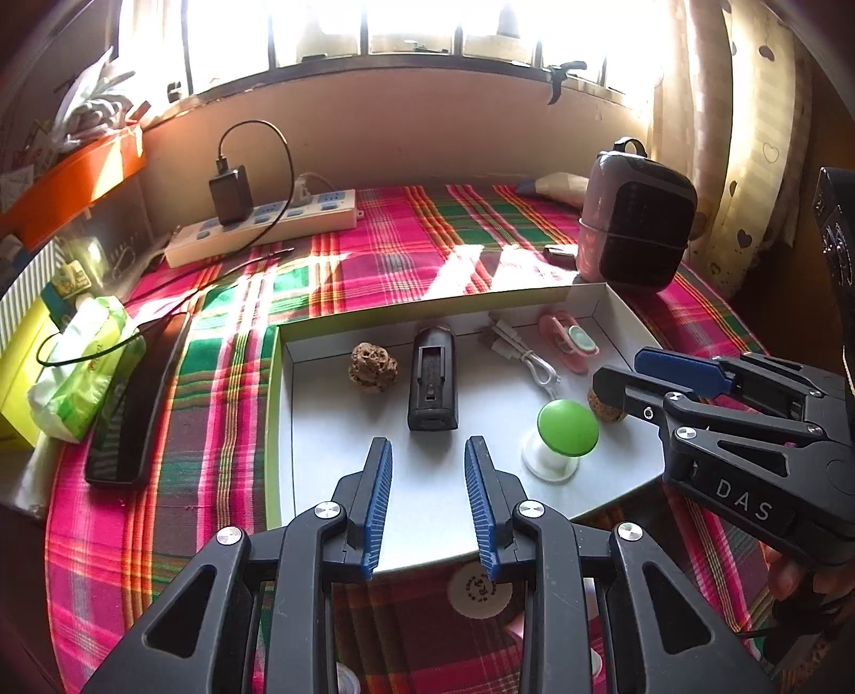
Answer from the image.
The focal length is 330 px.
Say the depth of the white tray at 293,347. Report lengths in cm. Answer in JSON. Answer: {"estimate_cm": 20.1}
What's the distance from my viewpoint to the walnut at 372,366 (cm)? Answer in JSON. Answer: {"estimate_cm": 17.7}
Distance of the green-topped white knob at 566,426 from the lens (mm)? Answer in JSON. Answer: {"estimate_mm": 147}
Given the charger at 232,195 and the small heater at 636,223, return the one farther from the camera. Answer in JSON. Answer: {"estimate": "charger"}
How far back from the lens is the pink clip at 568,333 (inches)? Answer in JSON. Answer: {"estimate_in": 8.1}
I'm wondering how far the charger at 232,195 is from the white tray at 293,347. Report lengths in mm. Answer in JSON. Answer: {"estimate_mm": 250}
